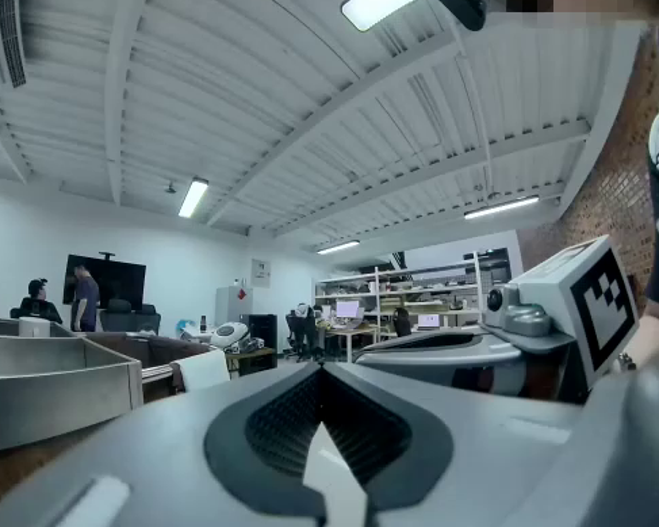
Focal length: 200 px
- How far apart are the point at (389, 445) and the point at (421, 398) in real space, point to point? Give it in inches.
- 0.8 in
- What is the true 3D distance from the point at (251, 404) to the point at (214, 392)? Give it in inches.
- 0.7 in
- Determine whether the point at (421, 398) is positioned at a distance of less than 1 in from the camera. Answer yes or no.
- no
- Camera distance of the point at (447, 426)? Give it in inches.
- 1.9 in
- At what distance from the camera does the point at (214, 392) appear? Give it in inches.
- 2.6 in
